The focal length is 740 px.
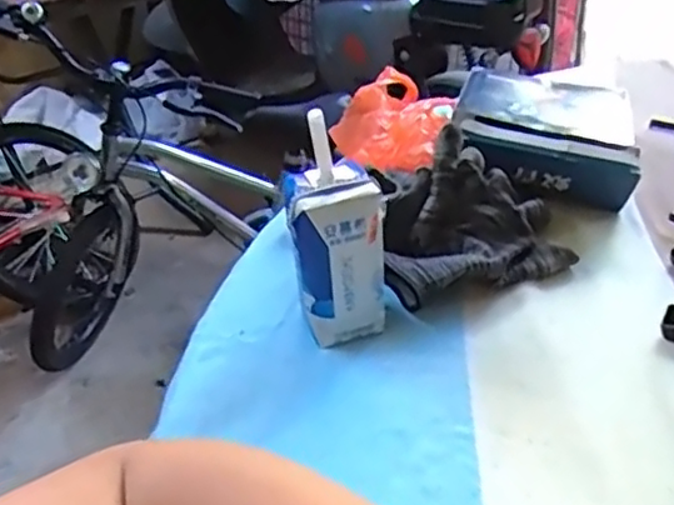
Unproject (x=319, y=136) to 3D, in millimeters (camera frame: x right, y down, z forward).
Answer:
(-10, -64, 410)

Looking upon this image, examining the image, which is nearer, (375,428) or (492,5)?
(375,428)

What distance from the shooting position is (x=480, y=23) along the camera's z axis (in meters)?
1.944

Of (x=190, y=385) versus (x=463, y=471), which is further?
(x=190, y=385)

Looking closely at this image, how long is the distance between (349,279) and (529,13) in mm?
1591

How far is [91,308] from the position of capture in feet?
6.076

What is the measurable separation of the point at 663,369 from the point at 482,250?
5.14 inches

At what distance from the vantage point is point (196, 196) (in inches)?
66.29

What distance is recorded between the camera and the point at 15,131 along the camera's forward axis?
79.79 inches

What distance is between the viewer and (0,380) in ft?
5.943

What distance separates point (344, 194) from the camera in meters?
0.413

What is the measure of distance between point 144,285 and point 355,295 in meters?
1.664

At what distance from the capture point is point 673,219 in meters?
0.548

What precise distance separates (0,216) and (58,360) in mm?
446

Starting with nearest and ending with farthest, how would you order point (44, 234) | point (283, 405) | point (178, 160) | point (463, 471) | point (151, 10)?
point (463, 471)
point (283, 405)
point (178, 160)
point (44, 234)
point (151, 10)

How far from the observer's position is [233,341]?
462 millimetres

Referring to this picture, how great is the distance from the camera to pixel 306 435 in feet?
1.316

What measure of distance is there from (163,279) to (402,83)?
1.421 m

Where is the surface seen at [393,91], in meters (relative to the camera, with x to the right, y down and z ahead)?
(0.057, -0.164, 0.757)

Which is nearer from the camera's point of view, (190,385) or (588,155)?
(190,385)

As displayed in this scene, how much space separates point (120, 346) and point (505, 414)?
1669mm

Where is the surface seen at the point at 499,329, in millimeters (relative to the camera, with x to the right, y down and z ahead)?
(101, 48, 462)

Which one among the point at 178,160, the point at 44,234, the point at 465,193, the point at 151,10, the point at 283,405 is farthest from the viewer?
the point at 151,10
